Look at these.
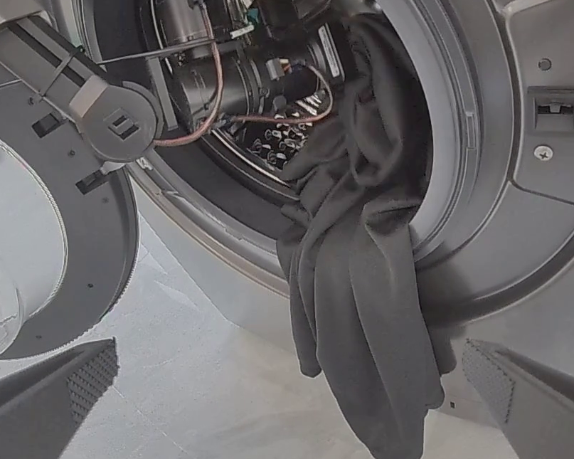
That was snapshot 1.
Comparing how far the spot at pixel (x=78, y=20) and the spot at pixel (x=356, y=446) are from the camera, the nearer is the spot at pixel (x=78, y=20).
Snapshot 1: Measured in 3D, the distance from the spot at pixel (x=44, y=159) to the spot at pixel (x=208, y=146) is 17.7 cm.
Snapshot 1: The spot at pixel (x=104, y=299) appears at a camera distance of 44.9 cm.
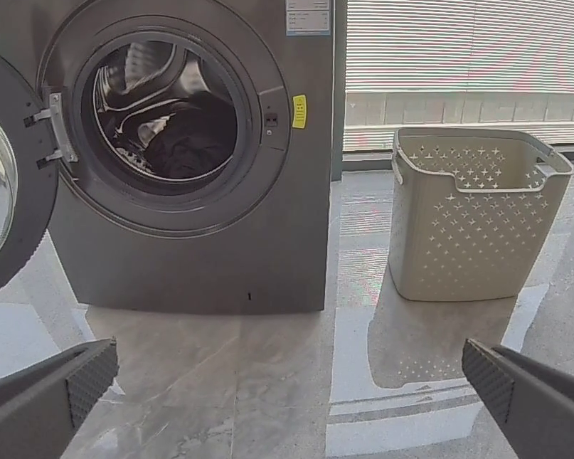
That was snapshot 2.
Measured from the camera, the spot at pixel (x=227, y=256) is 73.8 cm away.
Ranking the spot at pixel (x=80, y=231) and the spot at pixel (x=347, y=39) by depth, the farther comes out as the spot at pixel (x=347, y=39).
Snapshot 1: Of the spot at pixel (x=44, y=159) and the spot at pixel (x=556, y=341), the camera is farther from the spot at pixel (x=44, y=159).
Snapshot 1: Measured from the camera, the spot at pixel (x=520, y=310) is 22.5 cm away.
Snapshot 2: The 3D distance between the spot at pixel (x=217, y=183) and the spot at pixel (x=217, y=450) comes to 46.9 cm.
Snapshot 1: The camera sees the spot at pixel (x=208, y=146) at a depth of 40.0 cm.
